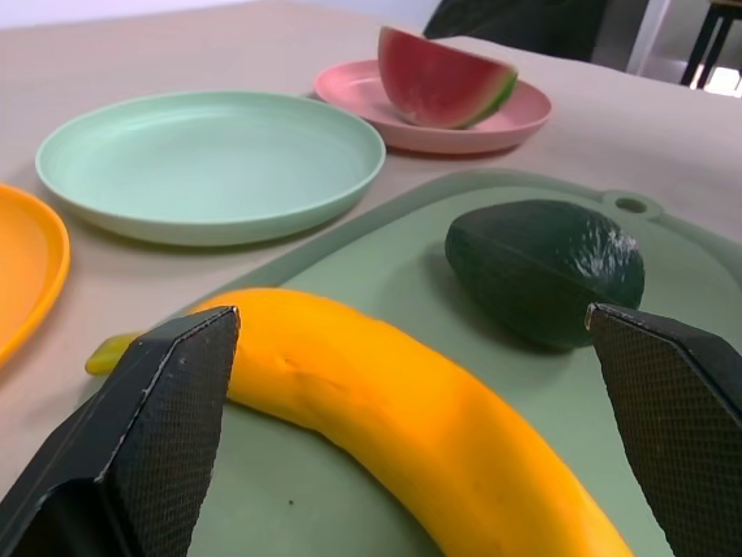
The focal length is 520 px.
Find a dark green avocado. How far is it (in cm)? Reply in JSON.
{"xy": [534, 262], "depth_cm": 18.9}
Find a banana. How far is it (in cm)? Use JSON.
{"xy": [503, 506], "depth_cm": 11.7}
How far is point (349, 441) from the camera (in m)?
0.143
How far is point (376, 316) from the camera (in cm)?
21.7
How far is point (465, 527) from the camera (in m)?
0.118
